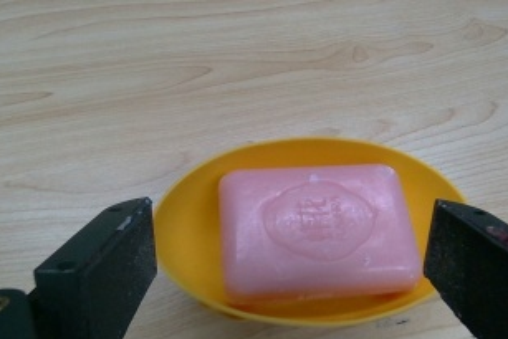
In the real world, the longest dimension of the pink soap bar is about 7 centimeters.
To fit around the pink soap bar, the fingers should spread 5 centimeters.
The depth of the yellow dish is 15 centimeters.
